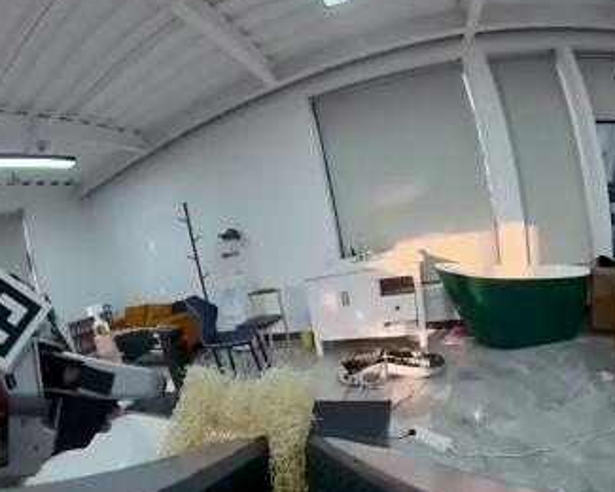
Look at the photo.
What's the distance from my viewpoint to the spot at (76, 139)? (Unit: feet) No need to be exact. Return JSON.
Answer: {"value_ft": 8}
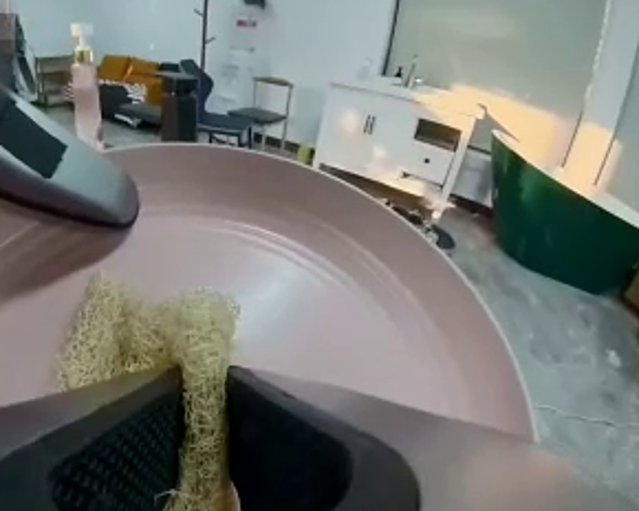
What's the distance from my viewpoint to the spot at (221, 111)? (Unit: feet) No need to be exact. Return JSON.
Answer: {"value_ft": 9}
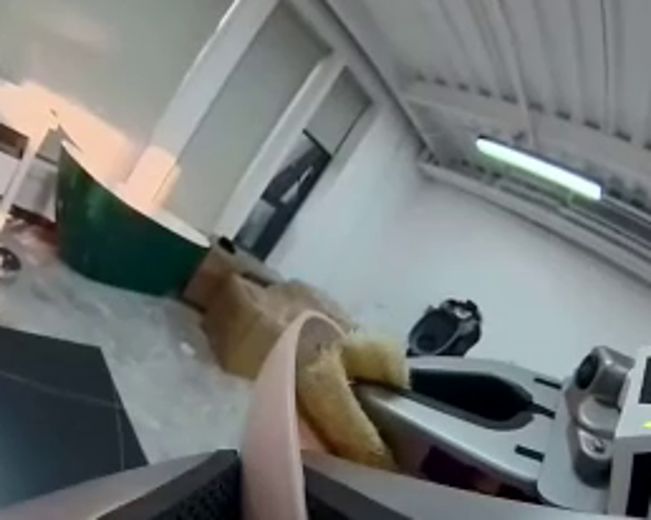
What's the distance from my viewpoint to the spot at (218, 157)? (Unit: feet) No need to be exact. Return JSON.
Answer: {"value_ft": 10}
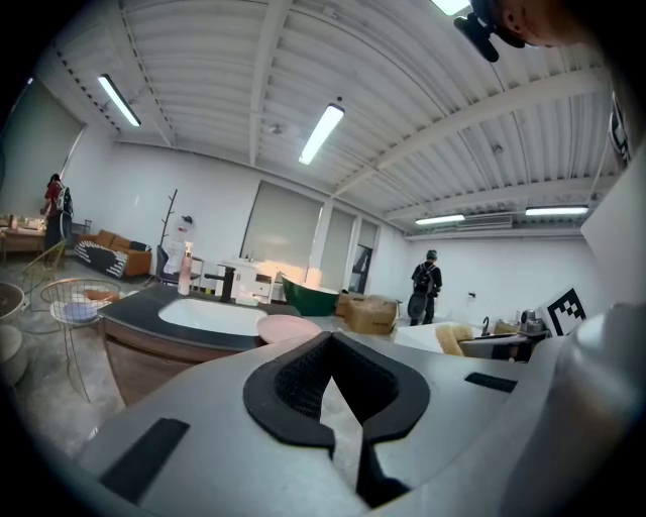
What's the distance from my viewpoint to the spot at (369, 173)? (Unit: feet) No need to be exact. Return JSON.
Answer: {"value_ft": 8}
